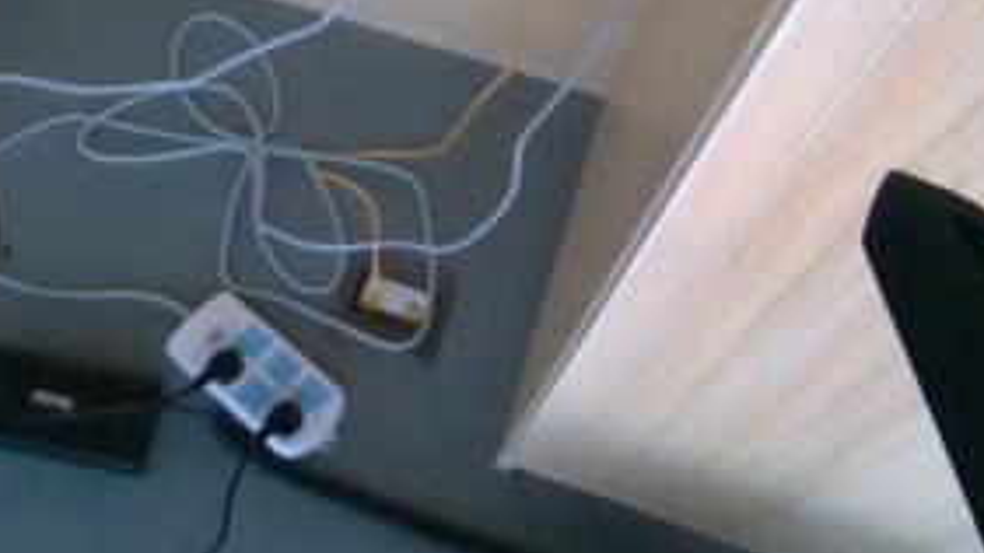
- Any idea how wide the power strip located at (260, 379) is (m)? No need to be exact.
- 0.09 metres.
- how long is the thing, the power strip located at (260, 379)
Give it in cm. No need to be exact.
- 18 centimetres.
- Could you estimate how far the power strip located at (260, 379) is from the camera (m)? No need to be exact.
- 1.09 metres.
